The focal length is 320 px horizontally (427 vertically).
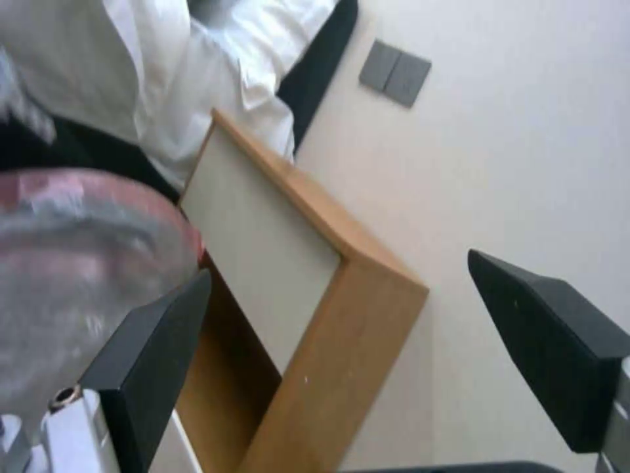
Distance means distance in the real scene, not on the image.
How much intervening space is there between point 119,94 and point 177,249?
317 mm

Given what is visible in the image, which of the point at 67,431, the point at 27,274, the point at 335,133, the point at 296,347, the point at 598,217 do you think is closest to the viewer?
the point at 67,431

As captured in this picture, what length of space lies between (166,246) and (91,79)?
333 millimetres

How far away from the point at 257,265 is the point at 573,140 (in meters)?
0.57

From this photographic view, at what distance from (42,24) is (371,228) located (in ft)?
2.10

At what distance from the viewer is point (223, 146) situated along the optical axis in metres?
0.59

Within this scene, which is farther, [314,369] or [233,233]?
[233,233]

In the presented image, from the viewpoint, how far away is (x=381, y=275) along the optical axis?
473mm

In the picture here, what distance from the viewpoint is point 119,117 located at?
533 mm

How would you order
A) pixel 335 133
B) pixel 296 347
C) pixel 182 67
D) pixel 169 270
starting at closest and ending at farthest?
pixel 169 270
pixel 296 347
pixel 182 67
pixel 335 133

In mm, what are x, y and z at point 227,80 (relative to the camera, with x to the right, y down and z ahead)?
(-195, -261, 702)

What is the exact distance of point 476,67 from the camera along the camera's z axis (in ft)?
2.23

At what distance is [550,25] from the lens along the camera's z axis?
609 mm

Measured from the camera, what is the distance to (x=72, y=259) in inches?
9.90

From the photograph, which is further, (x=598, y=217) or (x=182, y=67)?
(x=182, y=67)

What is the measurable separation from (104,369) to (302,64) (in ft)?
2.90

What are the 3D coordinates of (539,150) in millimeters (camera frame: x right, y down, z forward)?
(417, -121, 586)

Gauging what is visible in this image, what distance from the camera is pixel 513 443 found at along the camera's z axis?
20.96 inches

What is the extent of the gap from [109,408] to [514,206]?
0.68m

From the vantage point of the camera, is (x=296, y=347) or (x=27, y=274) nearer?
(x=27, y=274)

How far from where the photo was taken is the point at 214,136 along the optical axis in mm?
611

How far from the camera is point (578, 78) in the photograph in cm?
56.8

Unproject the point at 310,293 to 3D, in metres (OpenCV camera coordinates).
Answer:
(-0.006, 0.056, 0.424)
